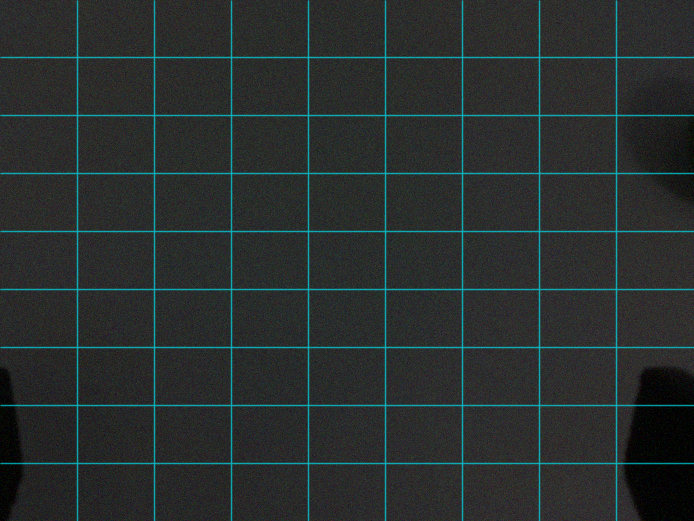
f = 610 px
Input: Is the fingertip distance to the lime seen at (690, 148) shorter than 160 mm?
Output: no
